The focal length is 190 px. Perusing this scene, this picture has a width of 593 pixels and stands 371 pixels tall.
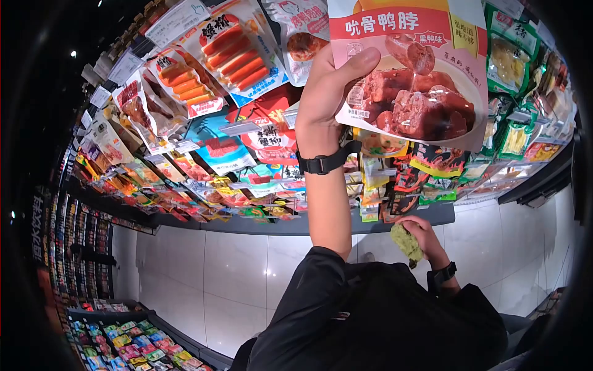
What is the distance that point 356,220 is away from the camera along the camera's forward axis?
139.4cm

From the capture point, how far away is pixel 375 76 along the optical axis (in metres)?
0.161

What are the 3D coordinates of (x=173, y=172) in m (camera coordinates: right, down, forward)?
(-0.564, -0.024, 0.706)

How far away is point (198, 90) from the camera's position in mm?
348

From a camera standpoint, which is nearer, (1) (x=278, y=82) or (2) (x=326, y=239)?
(2) (x=326, y=239)

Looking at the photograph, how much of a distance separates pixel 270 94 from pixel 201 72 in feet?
0.617

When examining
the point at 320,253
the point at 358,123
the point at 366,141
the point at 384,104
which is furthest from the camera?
the point at 366,141

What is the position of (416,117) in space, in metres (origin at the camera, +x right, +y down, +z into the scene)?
(0.102, -0.054, 0.140)

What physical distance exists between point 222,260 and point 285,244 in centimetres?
73.5

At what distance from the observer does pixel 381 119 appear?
6.56 inches

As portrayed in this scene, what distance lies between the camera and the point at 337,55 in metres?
0.177

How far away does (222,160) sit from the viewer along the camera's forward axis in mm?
617

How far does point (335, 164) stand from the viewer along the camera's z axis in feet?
0.859

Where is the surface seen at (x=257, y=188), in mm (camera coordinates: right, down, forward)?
(-208, 51, 900)

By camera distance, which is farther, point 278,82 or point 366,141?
point 366,141

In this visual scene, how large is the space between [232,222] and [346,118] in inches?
68.34

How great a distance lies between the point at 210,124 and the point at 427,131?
1.752ft

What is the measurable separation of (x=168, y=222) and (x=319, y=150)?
2710mm

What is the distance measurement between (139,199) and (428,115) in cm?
207.3

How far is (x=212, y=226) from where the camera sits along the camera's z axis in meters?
1.782

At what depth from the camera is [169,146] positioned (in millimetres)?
414

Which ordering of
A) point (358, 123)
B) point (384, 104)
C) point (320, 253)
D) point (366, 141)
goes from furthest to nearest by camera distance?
point (366, 141)
point (320, 253)
point (358, 123)
point (384, 104)

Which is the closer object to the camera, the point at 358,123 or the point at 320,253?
the point at 358,123
